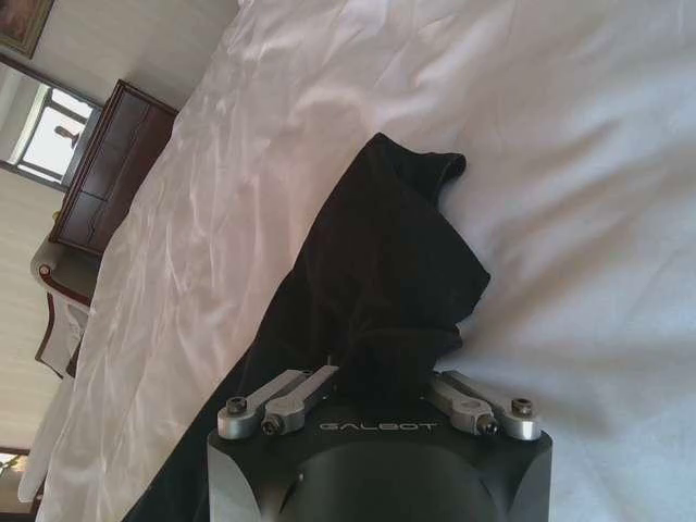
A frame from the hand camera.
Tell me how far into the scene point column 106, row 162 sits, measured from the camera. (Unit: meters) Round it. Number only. 2.78
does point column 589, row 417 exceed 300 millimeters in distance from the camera No
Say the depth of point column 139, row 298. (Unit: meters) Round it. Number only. 0.75
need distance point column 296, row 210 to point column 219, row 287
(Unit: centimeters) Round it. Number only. 14
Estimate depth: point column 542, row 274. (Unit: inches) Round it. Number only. 7
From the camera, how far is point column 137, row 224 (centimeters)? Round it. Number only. 120
